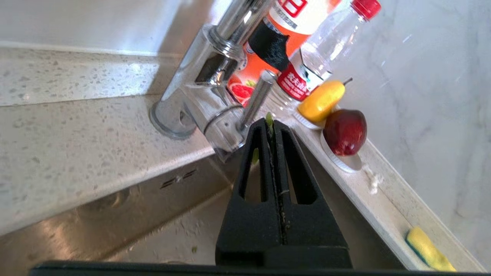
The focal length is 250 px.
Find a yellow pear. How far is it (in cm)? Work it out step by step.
Position in the image: (321, 101)
Endpoints: (305, 118), (341, 82)
Size in the image = √((341 − 305)² + (118 − 82)²) = 51 px
Actual size ≈ 9.5 cm
Depth = focal length × actual size ÷ size in the image = 250 × 9.5 ÷ 51 = 46.6 cm
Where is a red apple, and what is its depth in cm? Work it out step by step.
Position in the image: (345, 132)
Endpoints: (344, 109), (344, 156)
Size in the image = 156 − 109 = 47 px
Actual size ≈ 9.0 cm
Depth = focal length × actual size ÷ size in the image = 250 × 9.0 ÷ 47 = 47.9 cm
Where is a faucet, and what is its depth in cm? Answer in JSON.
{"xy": [215, 76], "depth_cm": 21.8}
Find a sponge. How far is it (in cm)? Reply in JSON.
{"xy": [427, 249], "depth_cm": 42.6}
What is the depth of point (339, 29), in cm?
30.5
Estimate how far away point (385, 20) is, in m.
0.446
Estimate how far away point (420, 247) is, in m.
0.426
